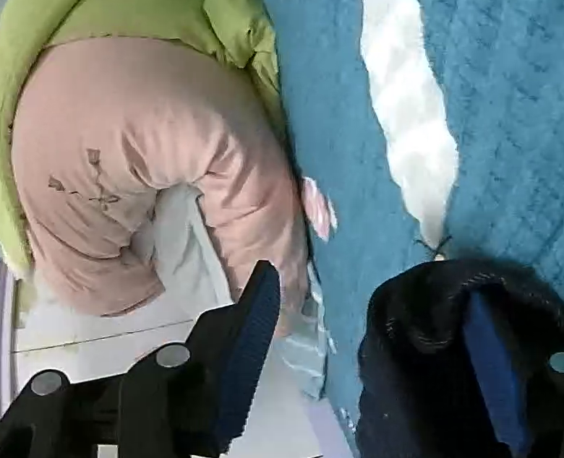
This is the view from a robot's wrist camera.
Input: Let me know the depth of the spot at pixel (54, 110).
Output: 0.426 m
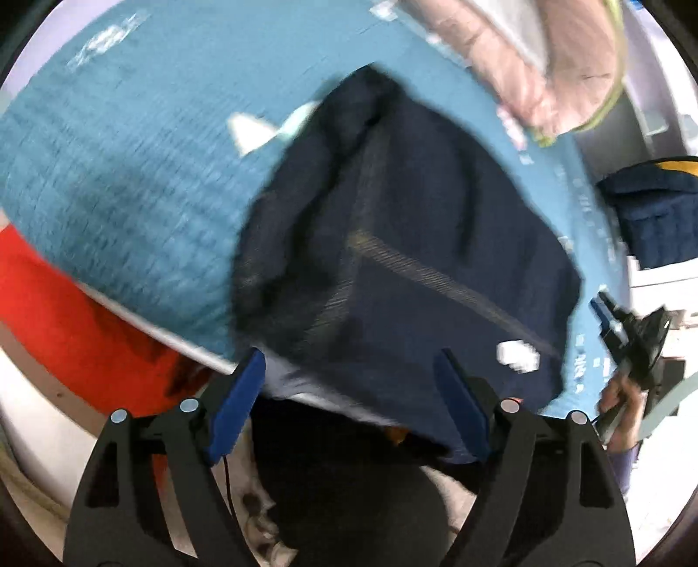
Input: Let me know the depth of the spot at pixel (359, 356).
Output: 0.161 m
